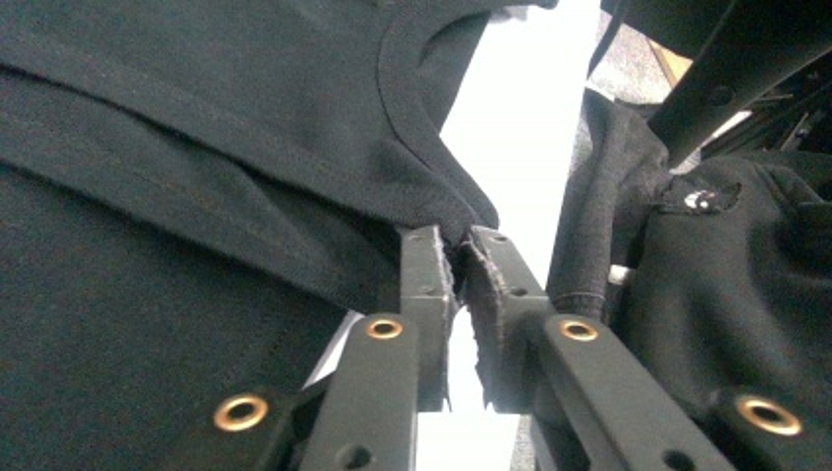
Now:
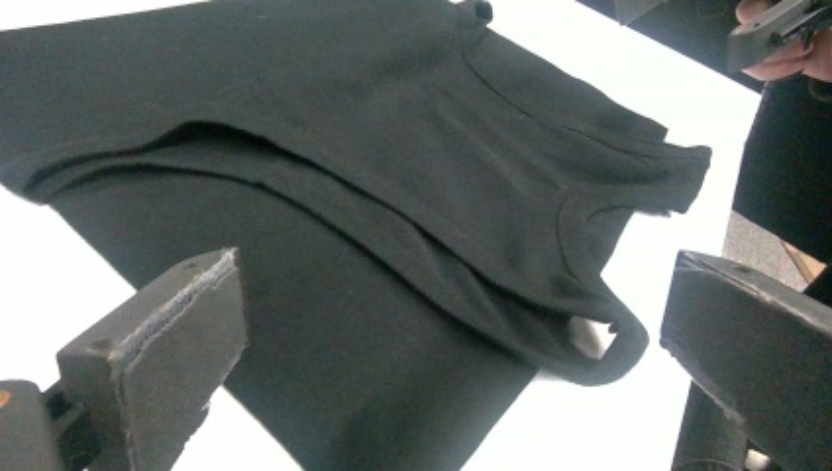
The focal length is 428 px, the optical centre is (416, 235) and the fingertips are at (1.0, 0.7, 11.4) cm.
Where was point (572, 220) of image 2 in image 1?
[400, 57]
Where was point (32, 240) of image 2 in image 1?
out of view
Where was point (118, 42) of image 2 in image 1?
out of view
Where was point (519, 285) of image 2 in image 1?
[318, 177]
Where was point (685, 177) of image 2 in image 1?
out of view
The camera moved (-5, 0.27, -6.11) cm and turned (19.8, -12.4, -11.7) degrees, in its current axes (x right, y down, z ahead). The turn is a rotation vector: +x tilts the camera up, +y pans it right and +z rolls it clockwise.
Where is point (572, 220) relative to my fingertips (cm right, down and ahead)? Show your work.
Same point in image 1: (400, 57)
Lens distortion: small
Without the rotation = (400, 57) rotated by (-19.8, 12.4, 11.7) degrees = (511, 221)
Shift in x = 511 - 572 = -61 px
Pixels from centre = 511 - 416 = 95 px
Depth = (focal length · move right - pixels from centre · move ahead) / shift = (428 · (-5) - 95 · (-6.11)) / (-61) = (-2140 - (-580.45)) / (-61) = -1559.55 / (-61) = 25.6 cm
Right of the camera = (x - centre x) · depth / focal length = (572 - 416) · 25.6 / 428 = 9.3 cm
Down from the camera = (y - centre y) · depth / focal length = (220 - 235) · 25.6 / 428 = -0.9 cm
From the fingertips = (right, down, depth) - fingertips = (9.3, -0.9, 25.6) - (1.0, 0.7, 11.4) = (8.3, -1.6, 14.2) cm
If I closed now, would that point be between the fingertips? no
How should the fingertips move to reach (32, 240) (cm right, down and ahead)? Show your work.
Same point in image 1: out of view, so can't triangulate
Depth ≈ 16.4 cm
Right of the camera ≈ -14.9 cm
Down from the camera ≈ 0.2 cm
From the fingertips = (right, down, depth) - fingertips = (-14.9, 0.2, 16.4) - (1.0, 0.7, 11.4) = (-15.9, -0.5, 5.0) cm
If I closed now, would that point be between the fingertips? no
